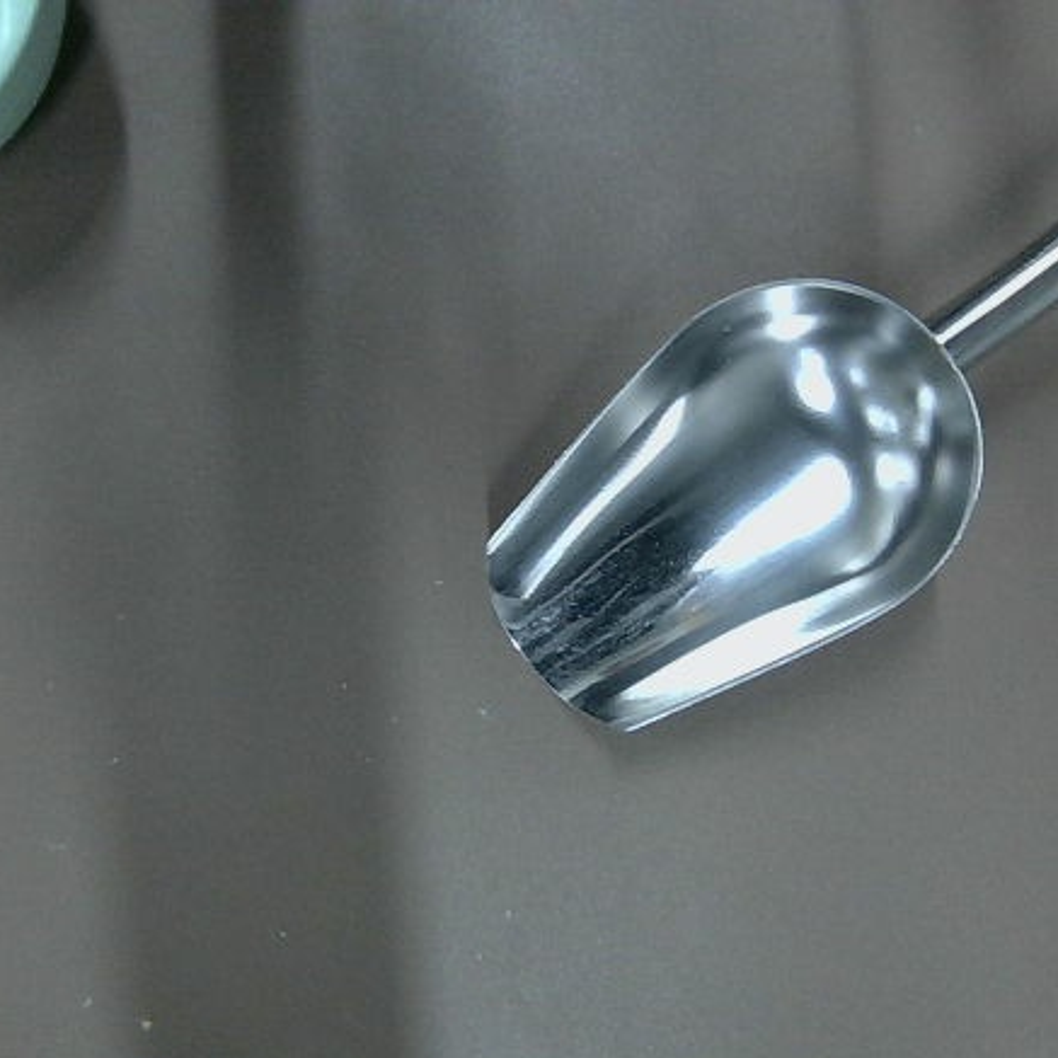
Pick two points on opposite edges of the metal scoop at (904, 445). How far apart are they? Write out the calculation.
Physical size ≈ 8.3 cm
Edges: (823, 282), (955, 546)
Size in the image = √((955 − 823)² + (546 − 282)²) = 295 px
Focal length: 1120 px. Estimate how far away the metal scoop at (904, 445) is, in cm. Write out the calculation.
Depth = focal length × physical size ÷ size in the image = 1120 × 8.3 ÷ 295 = 31.5 cm
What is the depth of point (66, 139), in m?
0.347
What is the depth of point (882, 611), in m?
0.322
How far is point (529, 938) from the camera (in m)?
0.350
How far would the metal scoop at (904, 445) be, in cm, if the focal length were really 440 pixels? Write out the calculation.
Depth = focal length × physical size ÷ size in the image = 440 × 8.3 ÷ 295 = 12.4 cm
